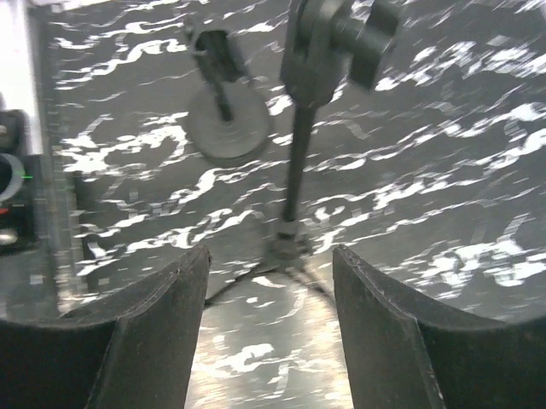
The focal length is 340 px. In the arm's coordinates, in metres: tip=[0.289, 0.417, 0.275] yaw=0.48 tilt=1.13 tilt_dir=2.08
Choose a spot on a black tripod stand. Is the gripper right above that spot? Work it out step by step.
Black tripod stand: pixel (325, 36)
Where the gripper would land: (281, 281)
Error right in the image ≈ 0.021 m
Error up in the image ≈ 0.067 m
Image right, in the arm's axes = (cos(yaw), sin(yaw)) = (cos(0.48), sin(0.48)) = (0.887, 0.462)
Image up, in the arm's axes = (-sin(yaw), cos(yaw)) = (-0.462, 0.887)
Move = error right × image right + error up × image up = 0.021 × (0.887, 0.462) + 0.067 × (-0.462, 0.887) = (-0.012, 0.069) m
New position = tip + move = (0.289, 0.417) + (-0.012, 0.069) = (0.277, 0.486) m
Length of the move = √((-0.012)² + 0.069²) = 0.070 m
Lined up (within 0.02 m)? 0.070 ≥ 0.02, so no
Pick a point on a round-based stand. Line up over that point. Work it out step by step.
Round-based stand: pixel (230, 144)
Where the gripper would land: (281, 281)
Error right in the image ≈ -0.063 m
Error up in the image ≈ 0.167 m
Image right, in the arm's axes = (cos(yaw), sin(yaw)) = (cos(0.48), sin(0.48)) = (0.887, 0.462)
Image up, in the arm's axes = (-sin(yaw), cos(yaw)) = (-0.462, 0.887)
Move = error right × image right + error up × image up = -0.063 × (0.887, 0.462) + 0.167 × (-0.462, 0.887) = (-0.133, 0.119) m
New position = tip + move = (0.289, 0.417) + (-0.133, 0.119) = (0.156, 0.536) m
Length of the move = √((-0.133)² + 0.119²) = 0.178 m
Lined up before the move (within 0.02 m)? 0.178 ≥ 0.02, so no
